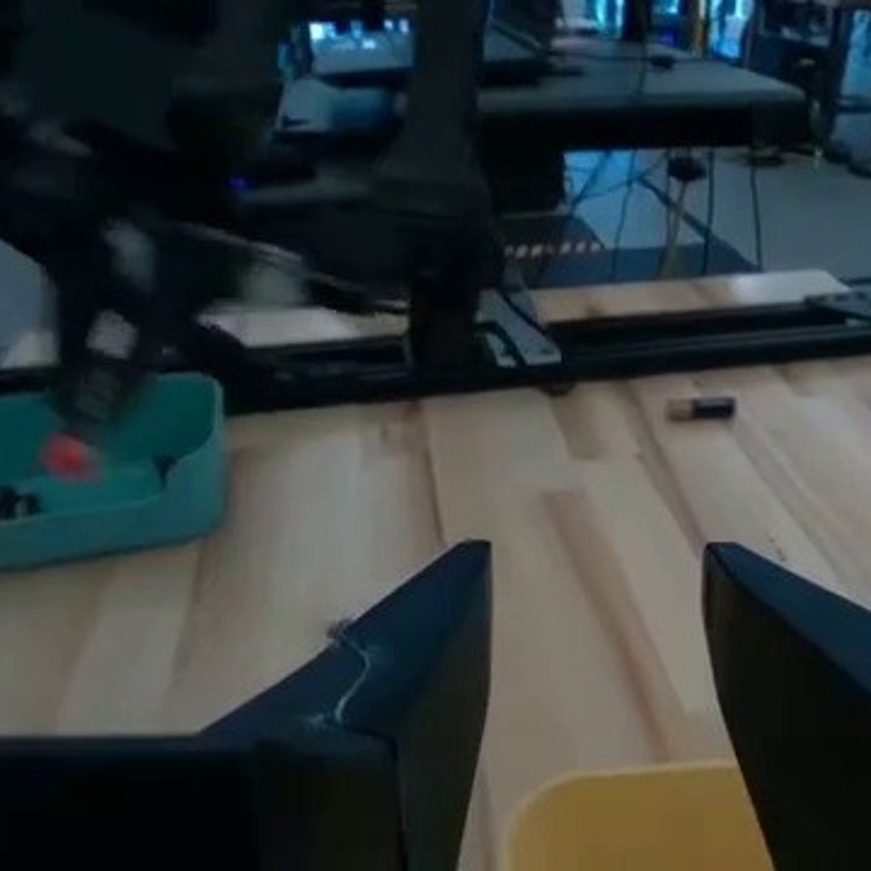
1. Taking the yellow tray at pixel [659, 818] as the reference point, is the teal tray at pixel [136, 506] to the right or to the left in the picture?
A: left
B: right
A
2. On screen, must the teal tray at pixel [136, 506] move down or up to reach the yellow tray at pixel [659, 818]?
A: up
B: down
B
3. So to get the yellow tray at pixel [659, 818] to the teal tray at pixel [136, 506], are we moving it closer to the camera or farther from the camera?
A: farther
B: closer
A
